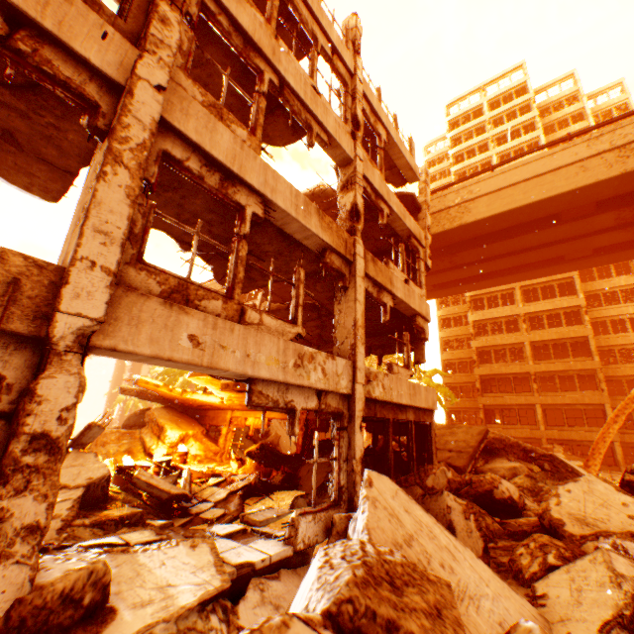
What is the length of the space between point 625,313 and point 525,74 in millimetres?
31573

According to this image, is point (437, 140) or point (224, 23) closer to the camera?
point (224, 23)

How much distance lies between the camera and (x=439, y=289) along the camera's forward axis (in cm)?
3105

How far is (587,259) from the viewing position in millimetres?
24422

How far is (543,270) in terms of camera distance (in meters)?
26.5

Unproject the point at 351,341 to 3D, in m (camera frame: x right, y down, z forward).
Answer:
(0.73, 0.52, 6.82)

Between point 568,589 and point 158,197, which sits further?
point 158,197

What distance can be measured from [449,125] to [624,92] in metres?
21.9

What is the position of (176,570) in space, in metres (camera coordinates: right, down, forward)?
(-1.57, 2.84, 3.55)

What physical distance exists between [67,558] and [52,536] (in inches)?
138

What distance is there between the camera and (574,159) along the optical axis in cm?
1766

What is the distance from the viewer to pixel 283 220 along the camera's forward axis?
5957mm

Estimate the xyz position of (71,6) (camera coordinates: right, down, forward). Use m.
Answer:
(-2.62, -3.31, 3.38)

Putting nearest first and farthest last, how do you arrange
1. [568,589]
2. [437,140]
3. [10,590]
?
[10,590]
[568,589]
[437,140]

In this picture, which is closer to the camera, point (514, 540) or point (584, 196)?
point (514, 540)

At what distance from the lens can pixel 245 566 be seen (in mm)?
4098

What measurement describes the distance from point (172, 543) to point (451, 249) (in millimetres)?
25446

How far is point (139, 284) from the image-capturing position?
11.7 feet

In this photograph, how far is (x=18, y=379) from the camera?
2641 mm

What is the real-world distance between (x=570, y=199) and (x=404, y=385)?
18.0 m

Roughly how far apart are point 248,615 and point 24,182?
297 inches

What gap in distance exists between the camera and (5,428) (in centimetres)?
253

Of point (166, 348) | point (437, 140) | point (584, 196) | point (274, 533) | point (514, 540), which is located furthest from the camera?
point (437, 140)
